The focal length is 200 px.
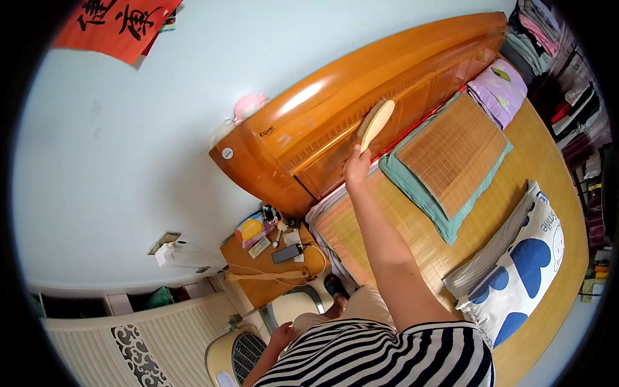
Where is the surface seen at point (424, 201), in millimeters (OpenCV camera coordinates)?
(427, 24, 695)

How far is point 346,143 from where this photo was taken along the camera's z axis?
1.883 feet

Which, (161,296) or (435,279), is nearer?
(435,279)

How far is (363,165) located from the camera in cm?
45.4

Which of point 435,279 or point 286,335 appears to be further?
point 435,279

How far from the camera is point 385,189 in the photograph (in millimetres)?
774

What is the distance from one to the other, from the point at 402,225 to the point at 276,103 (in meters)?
0.63

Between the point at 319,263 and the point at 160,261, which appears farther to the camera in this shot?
the point at 319,263

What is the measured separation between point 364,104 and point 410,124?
1.240 ft

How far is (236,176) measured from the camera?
0.42 meters

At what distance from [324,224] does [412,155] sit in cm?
43.8

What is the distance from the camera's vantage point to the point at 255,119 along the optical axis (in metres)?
0.38

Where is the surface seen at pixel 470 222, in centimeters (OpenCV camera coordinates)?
(68.9, 12.1, 67.5)

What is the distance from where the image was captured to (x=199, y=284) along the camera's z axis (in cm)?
116.1

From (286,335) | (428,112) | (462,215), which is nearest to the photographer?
(286,335)

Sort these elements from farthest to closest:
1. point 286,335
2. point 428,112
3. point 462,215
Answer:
1. point 428,112
2. point 462,215
3. point 286,335

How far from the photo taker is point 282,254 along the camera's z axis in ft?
2.63

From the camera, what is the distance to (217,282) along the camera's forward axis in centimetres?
125.4

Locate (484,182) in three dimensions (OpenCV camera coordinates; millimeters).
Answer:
(767, -56, 652)

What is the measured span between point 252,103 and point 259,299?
84.1cm

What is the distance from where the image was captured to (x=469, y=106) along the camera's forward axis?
68.0 cm

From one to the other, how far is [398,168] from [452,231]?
1.151ft

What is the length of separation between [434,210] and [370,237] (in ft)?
1.48
